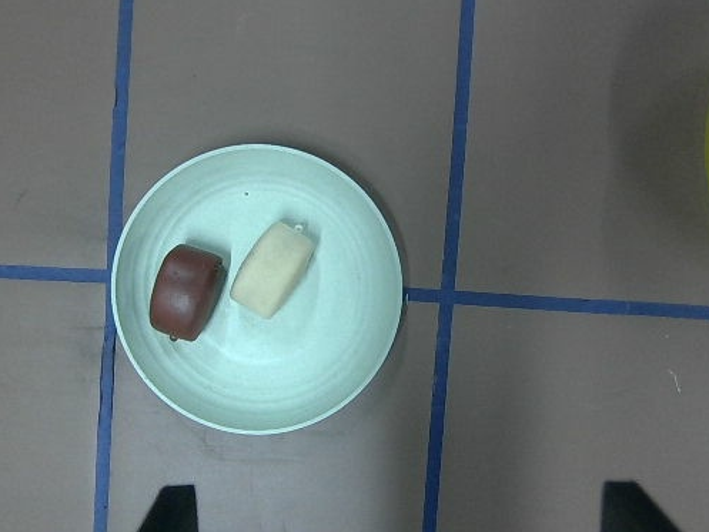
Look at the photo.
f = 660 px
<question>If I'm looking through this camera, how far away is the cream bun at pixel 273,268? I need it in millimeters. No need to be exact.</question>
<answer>446 mm.</answer>
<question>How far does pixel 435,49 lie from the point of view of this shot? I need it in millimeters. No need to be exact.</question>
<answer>470 mm.</answer>
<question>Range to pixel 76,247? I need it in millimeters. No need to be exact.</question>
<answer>477 mm.</answer>
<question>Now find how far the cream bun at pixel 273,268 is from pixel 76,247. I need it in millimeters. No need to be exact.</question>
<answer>151 mm.</answer>
